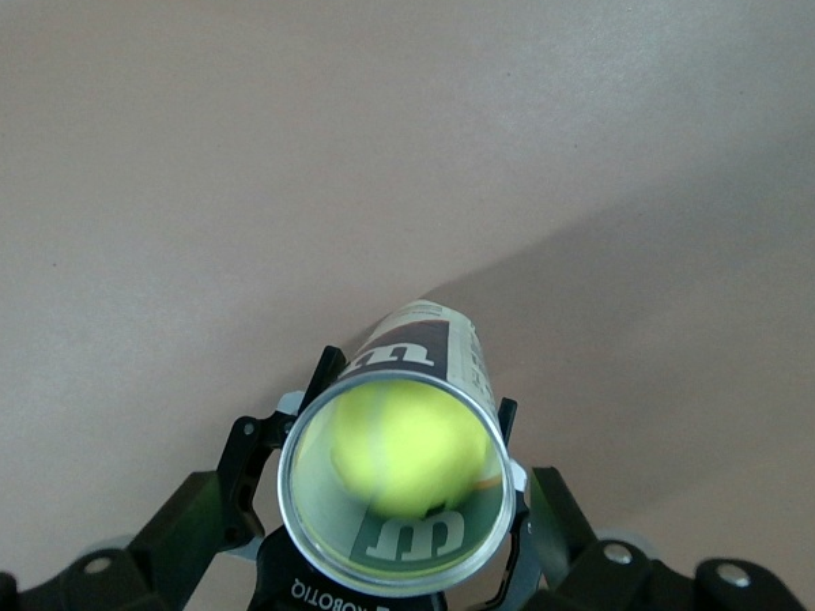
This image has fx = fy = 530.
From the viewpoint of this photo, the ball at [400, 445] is 187 millimeters away.
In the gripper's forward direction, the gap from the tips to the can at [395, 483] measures 23 millimeters.
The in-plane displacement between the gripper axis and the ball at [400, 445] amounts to 7 millimeters to the right and 1 millimeter up.
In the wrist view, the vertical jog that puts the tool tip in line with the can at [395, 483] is 14 millimeters down.
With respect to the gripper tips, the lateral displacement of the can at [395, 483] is 5 millimeters to the right.
